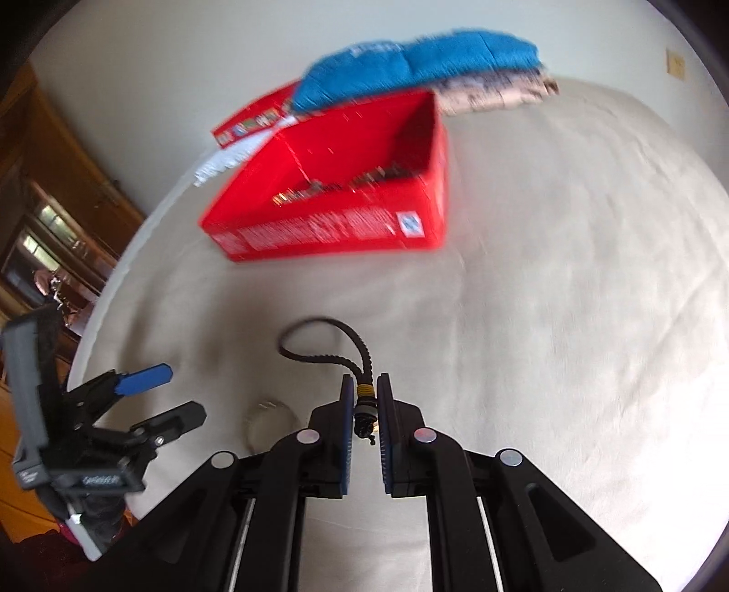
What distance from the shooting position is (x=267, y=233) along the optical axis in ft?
0.802

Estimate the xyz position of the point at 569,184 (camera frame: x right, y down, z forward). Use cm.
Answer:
(21.0, -12.9, 20.9)

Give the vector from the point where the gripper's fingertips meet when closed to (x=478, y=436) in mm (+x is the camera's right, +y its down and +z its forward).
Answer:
(65, 37, 13)

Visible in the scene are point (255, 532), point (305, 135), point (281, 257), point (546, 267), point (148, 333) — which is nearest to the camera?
point (255, 532)

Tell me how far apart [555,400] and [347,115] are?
406 millimetres

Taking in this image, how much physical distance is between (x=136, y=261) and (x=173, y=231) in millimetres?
145

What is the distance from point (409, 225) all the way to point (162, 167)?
1.370 metres

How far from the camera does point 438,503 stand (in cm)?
5.2

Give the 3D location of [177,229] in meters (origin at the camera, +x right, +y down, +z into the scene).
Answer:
(-0.374, -0.162, 0.454)

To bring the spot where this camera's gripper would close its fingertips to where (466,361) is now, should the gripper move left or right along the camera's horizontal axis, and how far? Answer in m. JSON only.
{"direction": "right", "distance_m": 0.064}

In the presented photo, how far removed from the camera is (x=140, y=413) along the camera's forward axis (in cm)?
23.9

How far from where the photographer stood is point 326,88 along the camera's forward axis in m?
0.396

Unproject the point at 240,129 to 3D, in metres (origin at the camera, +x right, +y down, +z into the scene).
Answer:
(-0.304, -0.444, 0.530)

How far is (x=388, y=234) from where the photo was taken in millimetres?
216

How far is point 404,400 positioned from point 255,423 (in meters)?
0.115

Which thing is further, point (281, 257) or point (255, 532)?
point (281, 257)

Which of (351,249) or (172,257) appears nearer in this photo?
(351,249)

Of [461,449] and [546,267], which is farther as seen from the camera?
[546,267]

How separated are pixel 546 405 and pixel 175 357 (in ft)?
1.137

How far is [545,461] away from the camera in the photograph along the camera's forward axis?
4.72 inches

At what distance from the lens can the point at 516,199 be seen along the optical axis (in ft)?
0.723

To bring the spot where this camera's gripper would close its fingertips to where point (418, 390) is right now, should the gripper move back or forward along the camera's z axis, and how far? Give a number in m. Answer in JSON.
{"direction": "forward", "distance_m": 0.040}

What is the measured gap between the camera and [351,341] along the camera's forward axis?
7.98 inches

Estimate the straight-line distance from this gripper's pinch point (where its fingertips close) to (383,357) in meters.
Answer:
0.060

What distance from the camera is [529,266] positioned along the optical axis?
184 millimetres

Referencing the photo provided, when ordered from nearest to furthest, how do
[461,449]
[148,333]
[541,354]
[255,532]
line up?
[255,532] → [461,449] → [541,354] → [148,333]

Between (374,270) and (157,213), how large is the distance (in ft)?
2.559
